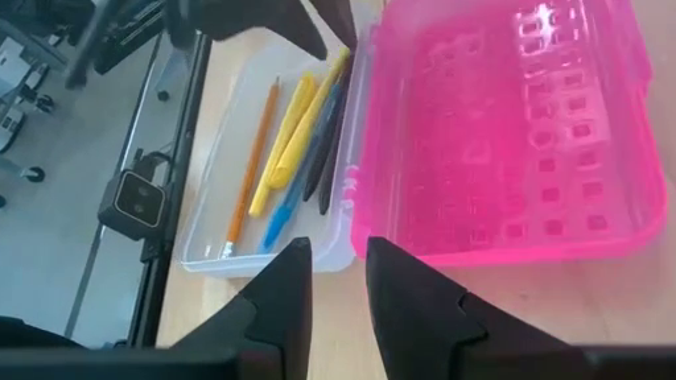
Depth estimate for point <428, 197>, please.
0.25 m.
Depth estimate for point <32, 313>, please.
2.18 m.
Depth estimate for point <501, 251>, please.
0.21 m.
Depth estimate for point <350, 166>, please.
0.26 m.
Depth estimate for point <588, 319>, please.
0.18 m.
Depth estimate for point <382, 221>, please.
0.26 m.
Please report the distance between the lens and point <644, 379>.
0.04 m.
Estimate the real-world distance between point <350, 166> and point <501, 251>.
0.10 m.
